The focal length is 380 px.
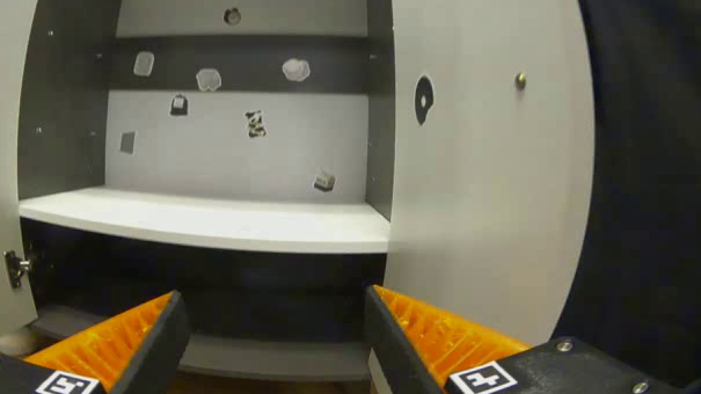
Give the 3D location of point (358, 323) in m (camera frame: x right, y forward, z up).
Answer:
(0.021, 0.545, -0.223)

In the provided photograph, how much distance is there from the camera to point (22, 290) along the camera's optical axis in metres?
0.34

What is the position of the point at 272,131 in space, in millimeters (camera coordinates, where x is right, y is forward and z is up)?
(-149, 693, 143)

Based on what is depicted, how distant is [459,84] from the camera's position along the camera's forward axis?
0.795 ft

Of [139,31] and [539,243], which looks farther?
[139,31]

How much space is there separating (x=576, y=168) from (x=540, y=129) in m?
0.03

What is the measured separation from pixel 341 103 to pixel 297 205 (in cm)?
24.3

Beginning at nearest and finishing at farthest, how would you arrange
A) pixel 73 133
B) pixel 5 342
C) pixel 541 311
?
pixel 541 311 < pixel 5 342 < pixel 73 133

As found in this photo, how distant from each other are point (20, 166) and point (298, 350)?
45.2 centimetres

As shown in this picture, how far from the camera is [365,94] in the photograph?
2.328 feet

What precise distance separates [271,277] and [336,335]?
0.20 m

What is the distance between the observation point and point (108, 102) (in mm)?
609

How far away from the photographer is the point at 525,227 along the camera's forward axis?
0.18 meters

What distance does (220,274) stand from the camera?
2.097ft

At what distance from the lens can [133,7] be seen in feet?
1.88

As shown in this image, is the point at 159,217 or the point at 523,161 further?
the point at 159,217

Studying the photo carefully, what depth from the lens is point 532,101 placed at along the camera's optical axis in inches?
6.53

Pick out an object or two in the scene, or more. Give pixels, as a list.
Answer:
- shelf (223, 221)
